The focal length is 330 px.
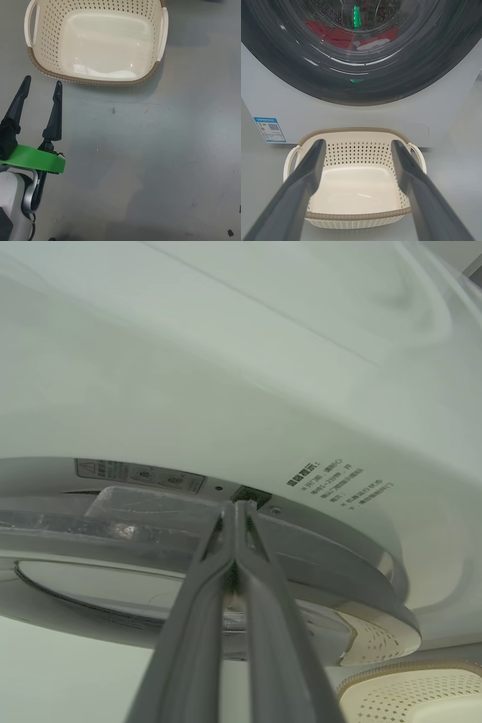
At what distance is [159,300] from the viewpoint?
0.119 m

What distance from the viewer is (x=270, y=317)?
13.8cm

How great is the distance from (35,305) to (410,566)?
25.1cm

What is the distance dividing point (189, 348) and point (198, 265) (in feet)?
0.112

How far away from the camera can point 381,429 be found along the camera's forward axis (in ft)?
0.485

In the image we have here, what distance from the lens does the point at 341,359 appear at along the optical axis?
15.1cm

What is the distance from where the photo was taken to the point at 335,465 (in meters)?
0.159

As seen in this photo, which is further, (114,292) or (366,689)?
(366,689)

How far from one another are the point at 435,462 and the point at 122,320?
14.6cm

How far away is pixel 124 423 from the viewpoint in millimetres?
144

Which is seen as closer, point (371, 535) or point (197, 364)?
point (197, 364)

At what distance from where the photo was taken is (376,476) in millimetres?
164

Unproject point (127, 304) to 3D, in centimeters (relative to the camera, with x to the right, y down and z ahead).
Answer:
(-4.0, -6.2, 11.6)

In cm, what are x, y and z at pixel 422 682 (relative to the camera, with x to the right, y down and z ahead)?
(21.3, 23.6, 37.5)

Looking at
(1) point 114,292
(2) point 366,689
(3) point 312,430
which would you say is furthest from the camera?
(2) point 366,689

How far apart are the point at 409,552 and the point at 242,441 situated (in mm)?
141

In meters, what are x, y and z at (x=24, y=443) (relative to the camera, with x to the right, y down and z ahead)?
(-0.103, -0.019, 0.151)

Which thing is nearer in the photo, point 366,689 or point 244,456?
point 244,456

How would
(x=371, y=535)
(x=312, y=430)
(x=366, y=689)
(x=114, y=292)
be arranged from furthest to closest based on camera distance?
(x=366, y=689) → (x=371, y=535) → (x=312, y=430) → (x=114, y=292)

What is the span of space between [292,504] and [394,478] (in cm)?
5.1

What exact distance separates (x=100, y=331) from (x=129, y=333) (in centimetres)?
1.1

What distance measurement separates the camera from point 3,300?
10.9 centimetres

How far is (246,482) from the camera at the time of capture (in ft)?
0.543
